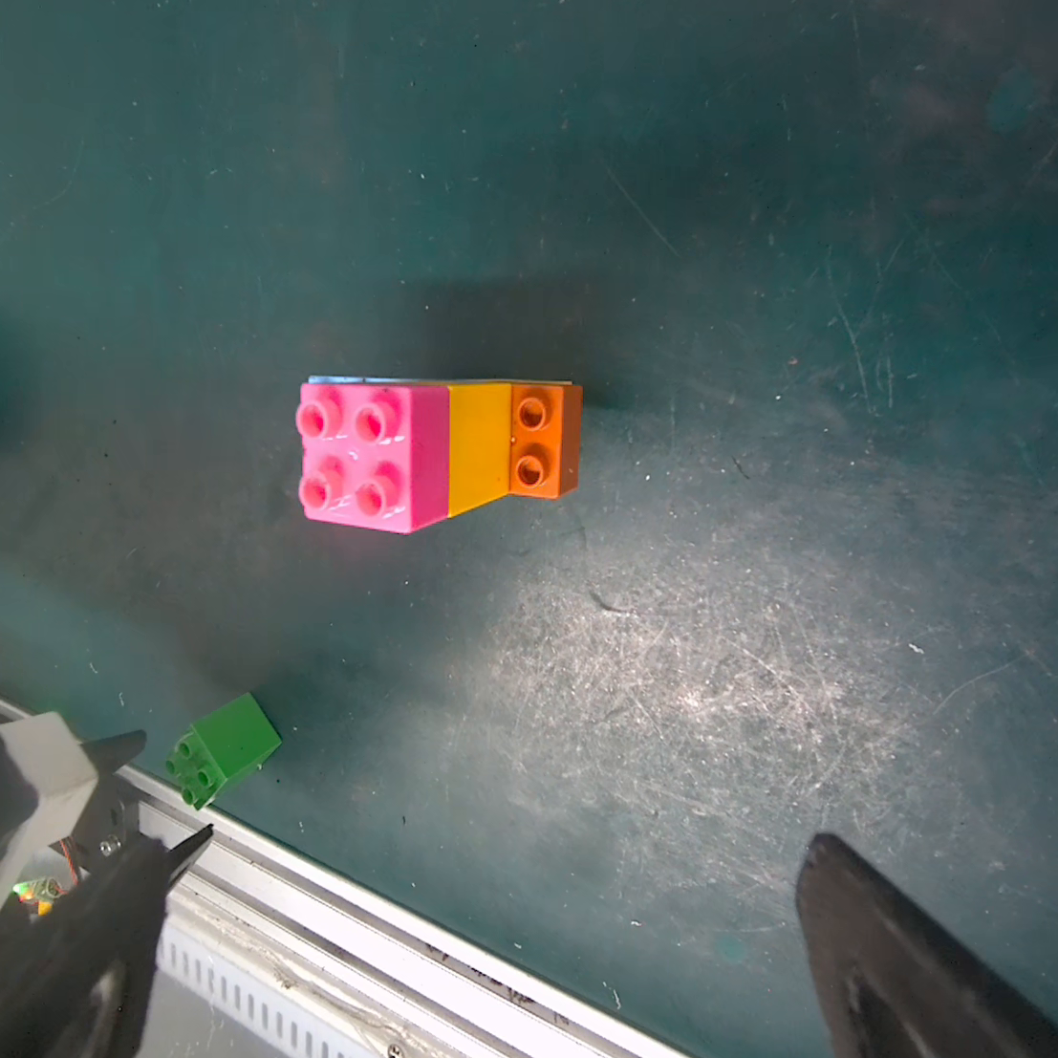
the pink brick at 371,430 width estimate: 0.04 meters
d(the yellow brick at 480,401, the pink brick at 371,430): 0.04 meters
the orange brick at 543,410 distance to camera: 0.19 meters
the yellow brick at 480,401 depth value: 0.18 meters
